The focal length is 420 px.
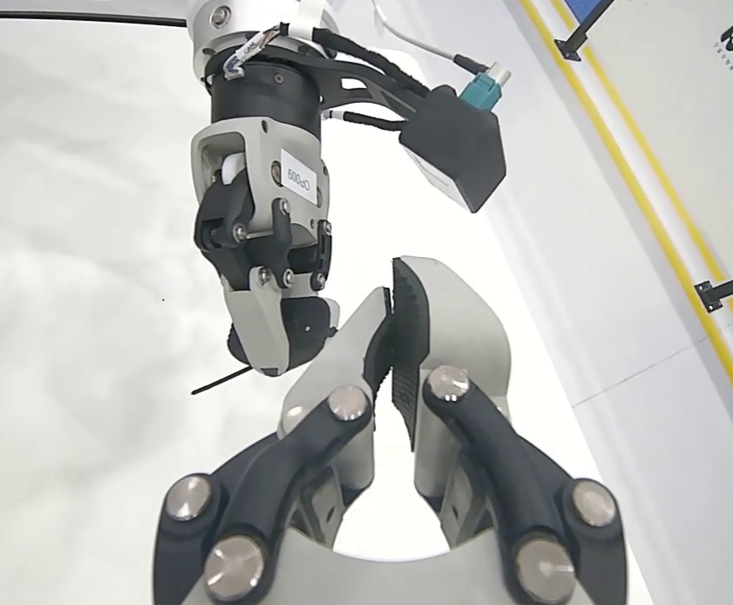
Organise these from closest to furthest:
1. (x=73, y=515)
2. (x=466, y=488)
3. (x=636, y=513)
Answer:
(x=466, y=488), (x=73, y=515), (x=636, y=513)

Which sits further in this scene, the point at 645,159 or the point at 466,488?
the point at 645,159

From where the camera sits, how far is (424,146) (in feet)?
0.540

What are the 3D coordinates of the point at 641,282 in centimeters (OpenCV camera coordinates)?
(100.9, -6.1, 146.7)

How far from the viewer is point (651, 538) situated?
46.50 inches

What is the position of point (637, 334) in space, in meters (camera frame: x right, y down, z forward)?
(0.927, 0.123, 1.384)

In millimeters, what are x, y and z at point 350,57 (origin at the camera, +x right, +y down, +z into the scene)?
(-9, -114, 188)

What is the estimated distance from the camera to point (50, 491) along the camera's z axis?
346 mm

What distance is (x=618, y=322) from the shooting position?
1.368 metres

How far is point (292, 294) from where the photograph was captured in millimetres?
220

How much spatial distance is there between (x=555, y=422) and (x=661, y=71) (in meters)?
1.723

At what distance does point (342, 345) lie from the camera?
10.4cm

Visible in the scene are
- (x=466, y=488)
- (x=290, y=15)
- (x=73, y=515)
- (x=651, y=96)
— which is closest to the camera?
(x=466, y=488)

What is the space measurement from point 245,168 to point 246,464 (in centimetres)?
13.7

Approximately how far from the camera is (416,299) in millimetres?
105

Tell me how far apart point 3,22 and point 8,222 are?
255 mm

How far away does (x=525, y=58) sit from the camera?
1.661 metres

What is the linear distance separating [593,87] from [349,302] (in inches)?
72.84

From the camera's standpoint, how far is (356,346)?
10.4 centimetres

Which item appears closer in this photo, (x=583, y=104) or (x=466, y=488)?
(x=466, y=488)

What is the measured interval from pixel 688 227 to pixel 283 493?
2.038 metres

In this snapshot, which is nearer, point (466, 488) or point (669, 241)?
point (466, 488)

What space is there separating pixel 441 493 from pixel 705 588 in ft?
5.589
